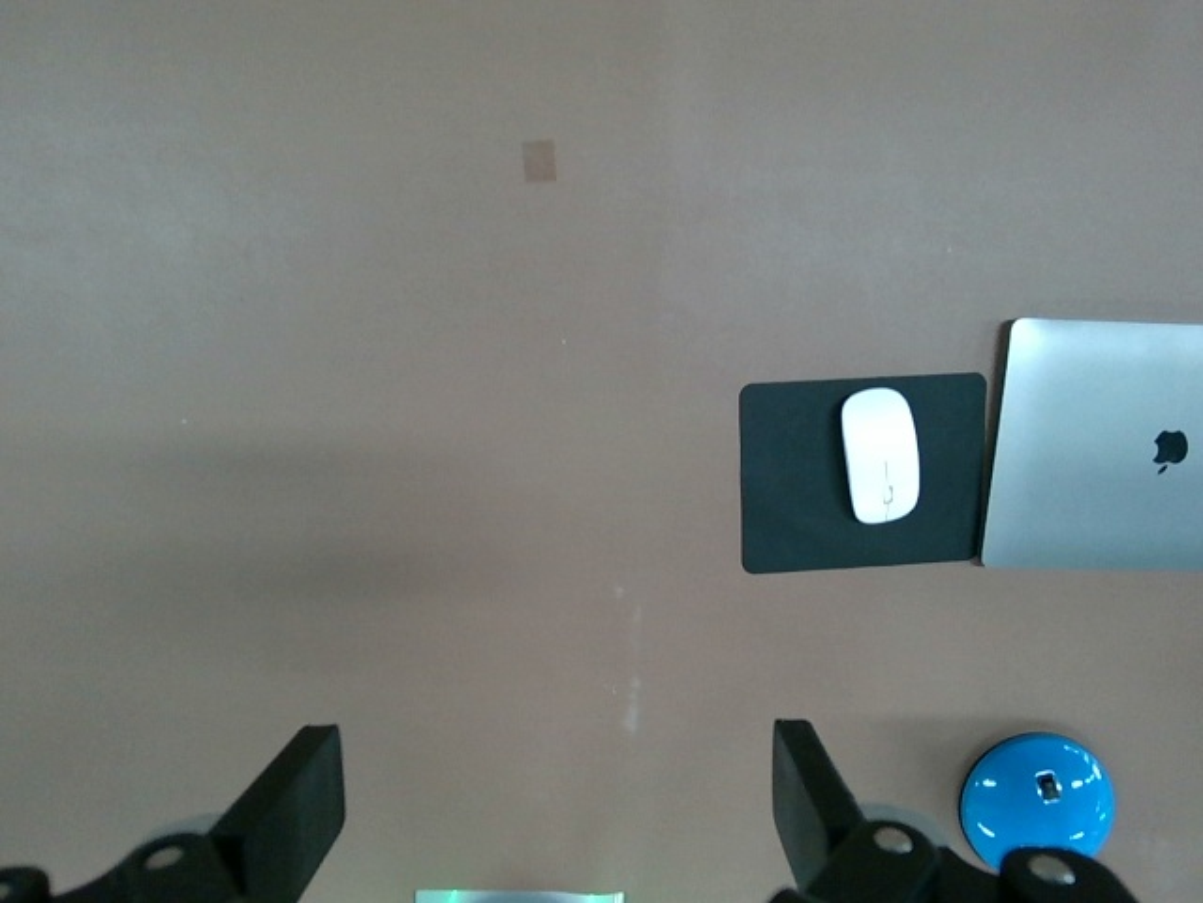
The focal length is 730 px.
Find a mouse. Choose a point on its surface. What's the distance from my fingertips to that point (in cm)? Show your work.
Where the fingertips would meet: pixel (561, 735), depth ≈ 16.4 cm
Mouse: pixel (874, 414), depth ≈ 58.8 cm
Forward = object depth - fingertip depth = 58.8 - 16.4 = 42.4 cm
Right of the fingertips ≈ 22.7 cm
Down from the fingertips ≈ -9.9 cm
Straight-line distance = sqrt(forward^2 + right^2 + down^2) = sqrt(42.4^2 + 22.7^2 + (-9.9)^2) = 49.1 cm
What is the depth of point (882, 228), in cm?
57.2
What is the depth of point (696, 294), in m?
0.576
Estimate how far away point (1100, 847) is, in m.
0.675
